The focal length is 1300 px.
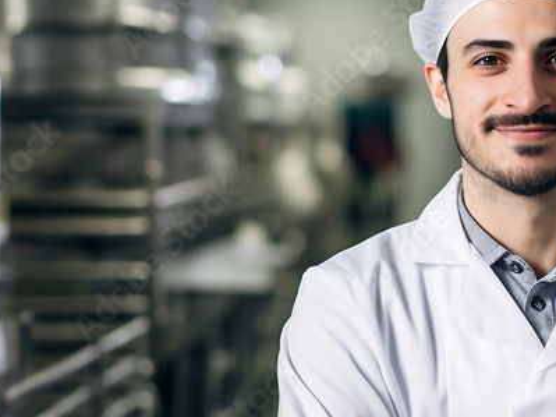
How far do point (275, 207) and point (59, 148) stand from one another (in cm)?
409

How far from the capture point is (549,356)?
54.3 inches

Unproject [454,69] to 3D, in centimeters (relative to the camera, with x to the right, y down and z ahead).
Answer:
(20, -16, 146)

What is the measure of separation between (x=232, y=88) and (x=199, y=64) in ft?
5.93

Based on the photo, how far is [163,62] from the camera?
459 centimetres

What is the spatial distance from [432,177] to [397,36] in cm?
159

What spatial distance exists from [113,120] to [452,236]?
10.3 ft

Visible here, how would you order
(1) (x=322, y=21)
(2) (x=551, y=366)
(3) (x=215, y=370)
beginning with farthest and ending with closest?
1. (1) (x=322, y=21)
2. (3) (x=215, y=370)
3. (2) (x=551, y=366)

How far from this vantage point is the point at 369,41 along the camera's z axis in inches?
553

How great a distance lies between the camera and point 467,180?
149cm

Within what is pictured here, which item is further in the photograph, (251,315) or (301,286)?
(251,315)

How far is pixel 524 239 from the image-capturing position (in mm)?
1468

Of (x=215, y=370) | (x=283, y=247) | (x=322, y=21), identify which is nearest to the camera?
(x=215, y=370)

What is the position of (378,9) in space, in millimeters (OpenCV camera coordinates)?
(1068, -2115, 13911)

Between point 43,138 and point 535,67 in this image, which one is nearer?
point 535,67

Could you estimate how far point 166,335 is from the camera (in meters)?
4.27

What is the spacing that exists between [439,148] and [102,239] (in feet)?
33.5

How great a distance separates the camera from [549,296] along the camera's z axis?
4.81ft

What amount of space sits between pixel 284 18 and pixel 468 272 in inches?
495

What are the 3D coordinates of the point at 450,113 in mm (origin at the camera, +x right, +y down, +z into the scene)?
(196, -107, 1481)

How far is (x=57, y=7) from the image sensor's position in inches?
169

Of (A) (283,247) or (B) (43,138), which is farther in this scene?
(A) (283,247)

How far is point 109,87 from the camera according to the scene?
430cm
